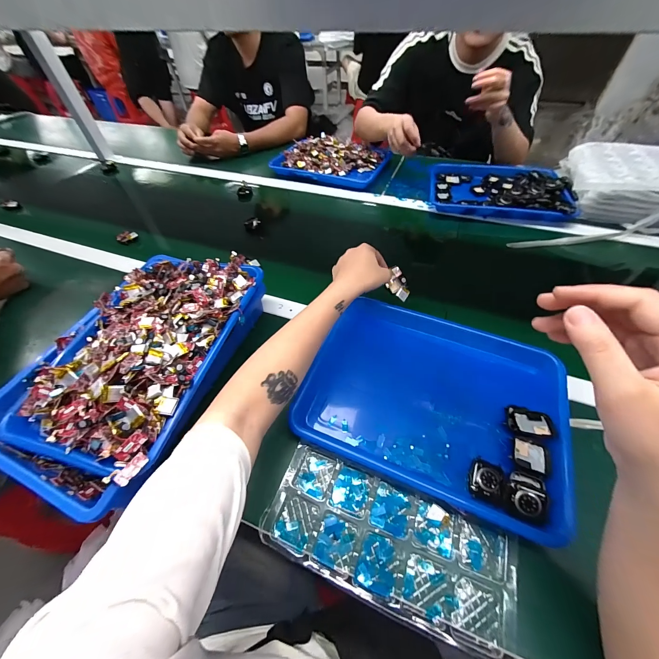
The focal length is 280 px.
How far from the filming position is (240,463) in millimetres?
246

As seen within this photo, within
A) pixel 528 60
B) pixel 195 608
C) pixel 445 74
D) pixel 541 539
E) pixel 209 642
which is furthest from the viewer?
pixel 445 74

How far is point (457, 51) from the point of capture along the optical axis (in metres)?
0.836

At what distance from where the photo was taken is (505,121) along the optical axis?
0.758 meters

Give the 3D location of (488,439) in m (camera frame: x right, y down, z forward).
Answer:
(0.199, 0.138, 0.354)

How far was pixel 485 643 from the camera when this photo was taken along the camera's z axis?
269 millimetres

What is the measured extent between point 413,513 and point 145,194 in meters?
1.538

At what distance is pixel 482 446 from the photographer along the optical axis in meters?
0.353

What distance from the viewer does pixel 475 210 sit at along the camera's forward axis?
67.7 centimetres

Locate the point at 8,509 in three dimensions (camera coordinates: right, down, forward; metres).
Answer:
(-0.840, 0.471, 0.742)

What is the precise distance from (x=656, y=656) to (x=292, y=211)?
174.8 cm

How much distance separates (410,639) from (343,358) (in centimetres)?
35.0

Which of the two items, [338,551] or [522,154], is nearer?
[338,551]

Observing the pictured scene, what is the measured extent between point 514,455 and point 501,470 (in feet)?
0.082

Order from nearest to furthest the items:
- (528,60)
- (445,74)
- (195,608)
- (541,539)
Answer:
(195,608) → (541,539) → (528,60) → (445,74)

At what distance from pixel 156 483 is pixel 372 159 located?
958 millimetres

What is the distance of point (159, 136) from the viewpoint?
2099mm

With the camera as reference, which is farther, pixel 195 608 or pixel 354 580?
pixel 354 580

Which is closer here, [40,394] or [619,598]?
[619,598]

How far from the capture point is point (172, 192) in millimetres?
1342

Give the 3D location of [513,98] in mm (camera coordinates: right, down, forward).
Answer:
(574, -720, 884)

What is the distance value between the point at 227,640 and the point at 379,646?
184 millimetres

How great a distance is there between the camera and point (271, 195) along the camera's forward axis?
155.9 centimetres
